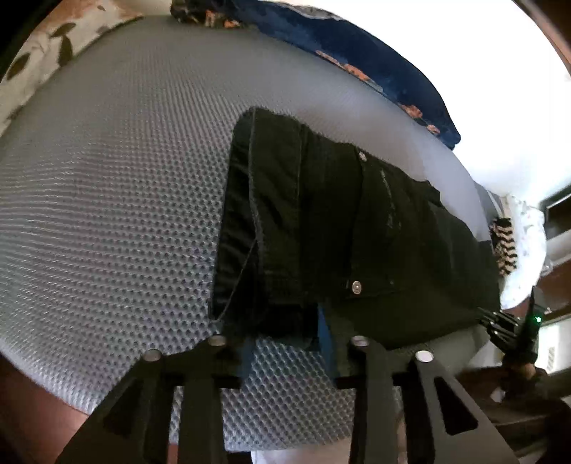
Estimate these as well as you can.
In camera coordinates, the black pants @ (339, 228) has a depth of 15.2 centimetres.
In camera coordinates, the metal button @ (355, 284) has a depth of 15.6 centimetres.
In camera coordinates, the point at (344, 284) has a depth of 15.2 centimetres.
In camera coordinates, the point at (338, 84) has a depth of 32.2 centimetres.
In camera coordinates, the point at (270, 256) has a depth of 11.0 centimetres.
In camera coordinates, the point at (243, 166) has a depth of 14.3 centimetres.
